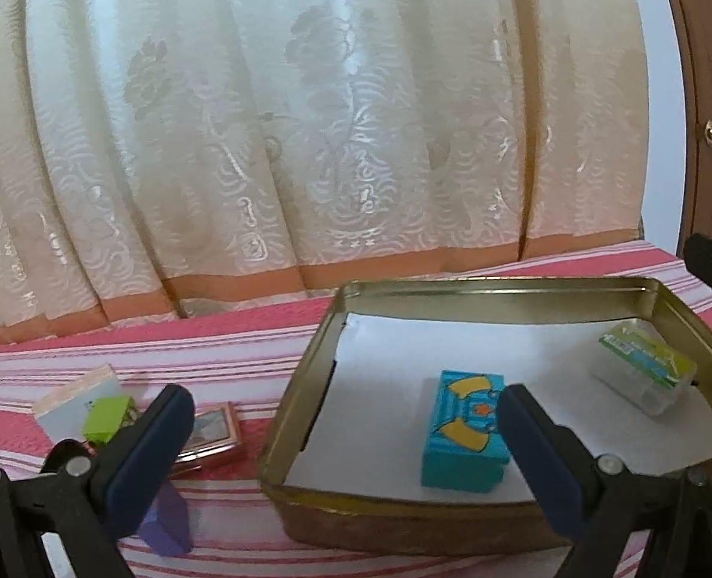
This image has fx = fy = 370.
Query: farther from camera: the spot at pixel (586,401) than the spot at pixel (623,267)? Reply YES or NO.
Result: NO
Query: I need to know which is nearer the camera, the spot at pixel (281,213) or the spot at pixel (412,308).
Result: spot at pixel (412,308)
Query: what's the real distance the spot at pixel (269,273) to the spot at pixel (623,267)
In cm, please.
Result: 44.4
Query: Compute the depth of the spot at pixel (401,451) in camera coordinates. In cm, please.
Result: 19.5
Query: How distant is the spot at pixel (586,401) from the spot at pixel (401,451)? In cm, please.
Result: 13.1
